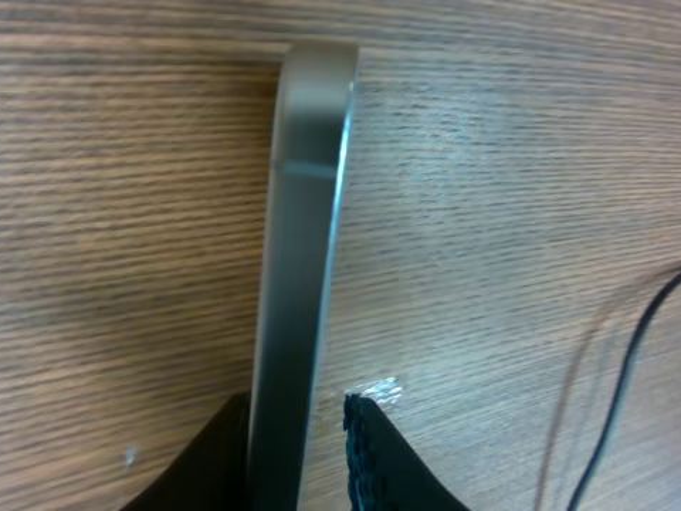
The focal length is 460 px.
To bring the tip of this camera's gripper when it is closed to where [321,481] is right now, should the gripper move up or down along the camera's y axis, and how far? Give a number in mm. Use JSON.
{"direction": "down", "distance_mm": 44}

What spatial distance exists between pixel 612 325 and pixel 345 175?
6.38 inches

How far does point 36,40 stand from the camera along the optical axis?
0.263ft

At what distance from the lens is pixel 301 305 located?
66 mm

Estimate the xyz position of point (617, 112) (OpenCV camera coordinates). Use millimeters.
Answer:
(96, -50, 166)

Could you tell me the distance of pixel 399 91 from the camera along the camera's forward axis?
0.397ft

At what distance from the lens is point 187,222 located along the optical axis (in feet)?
0.344

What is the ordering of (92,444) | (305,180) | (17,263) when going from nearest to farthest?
(305,180), (17,263), (92,444)

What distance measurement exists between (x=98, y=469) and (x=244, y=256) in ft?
0.222

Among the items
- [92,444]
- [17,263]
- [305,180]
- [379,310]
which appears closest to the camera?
[305,180]

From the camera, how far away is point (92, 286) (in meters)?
0.099

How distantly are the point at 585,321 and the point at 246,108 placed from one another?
17.2 centimetres

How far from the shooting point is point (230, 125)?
4.03 inches

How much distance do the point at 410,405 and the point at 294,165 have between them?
12.7cm

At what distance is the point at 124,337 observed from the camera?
107 mm

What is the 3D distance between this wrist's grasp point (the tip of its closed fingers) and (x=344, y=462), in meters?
0.075

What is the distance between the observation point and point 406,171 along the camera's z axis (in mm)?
130

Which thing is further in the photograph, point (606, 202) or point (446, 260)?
point (606, 202)

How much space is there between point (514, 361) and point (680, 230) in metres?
0.102

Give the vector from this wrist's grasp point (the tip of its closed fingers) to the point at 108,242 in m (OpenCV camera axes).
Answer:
(-0.044, -0.037, 0.003)

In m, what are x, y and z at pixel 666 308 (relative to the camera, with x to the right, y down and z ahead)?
(0.158, 0.026, 0.234)

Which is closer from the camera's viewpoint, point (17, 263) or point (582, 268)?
point (17, 263)

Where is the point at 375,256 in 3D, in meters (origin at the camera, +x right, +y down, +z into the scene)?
(0.010, 0.000, 0.135)

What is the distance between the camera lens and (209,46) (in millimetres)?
95

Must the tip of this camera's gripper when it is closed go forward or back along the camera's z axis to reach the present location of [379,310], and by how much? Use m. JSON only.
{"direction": "forward", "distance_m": 0.048}

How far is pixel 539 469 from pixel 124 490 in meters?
0.195

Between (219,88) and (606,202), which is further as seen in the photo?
(606,202)
